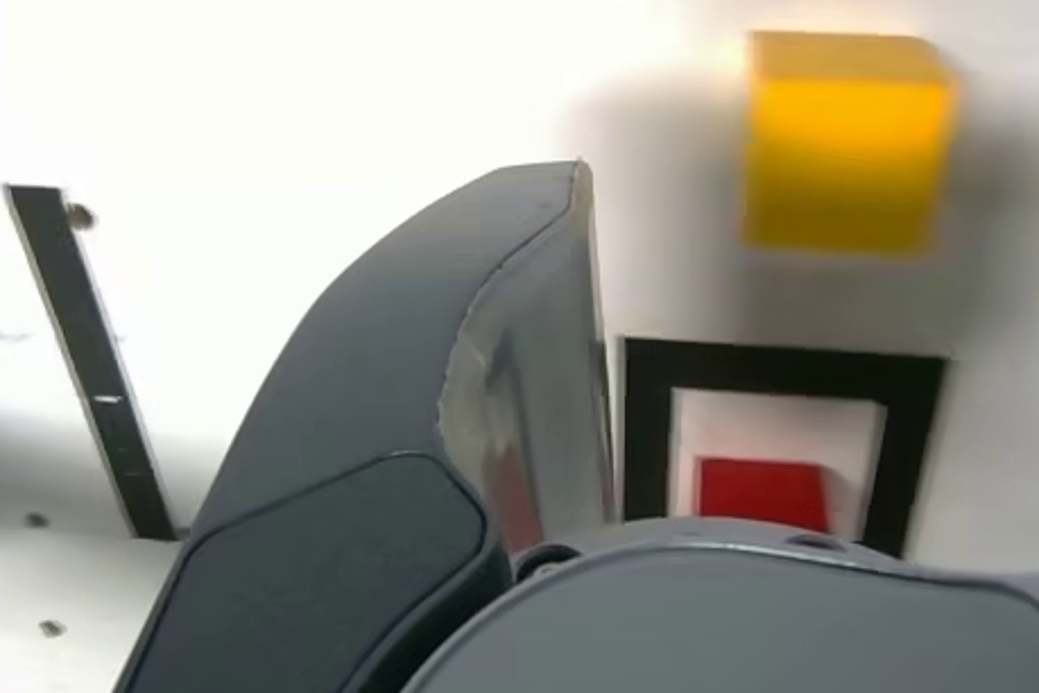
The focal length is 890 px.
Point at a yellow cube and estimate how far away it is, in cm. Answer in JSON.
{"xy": [852, 114], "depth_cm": 18.5}
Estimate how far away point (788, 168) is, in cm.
19.3
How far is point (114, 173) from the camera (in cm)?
26.4
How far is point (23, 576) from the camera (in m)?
0.36
